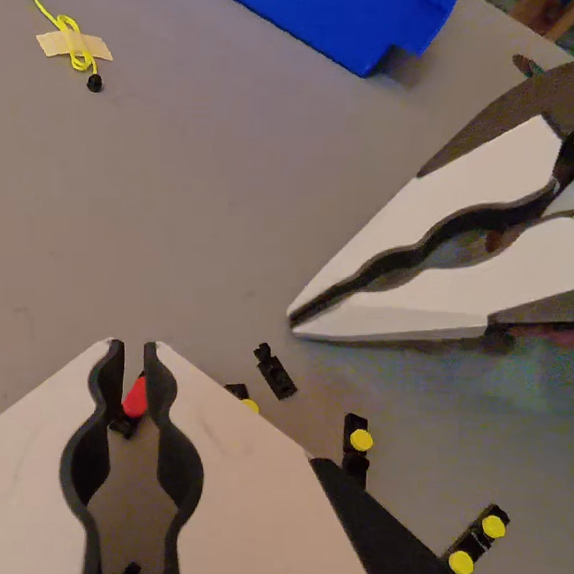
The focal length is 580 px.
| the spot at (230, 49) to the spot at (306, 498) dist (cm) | 31.6 |
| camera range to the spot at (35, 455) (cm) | 8.5 |
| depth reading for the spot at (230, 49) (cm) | 35.7 |
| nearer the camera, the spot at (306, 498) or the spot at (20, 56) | spot at (306, 498) |
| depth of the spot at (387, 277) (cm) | 25.5 |
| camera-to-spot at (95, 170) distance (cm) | 24.5 |
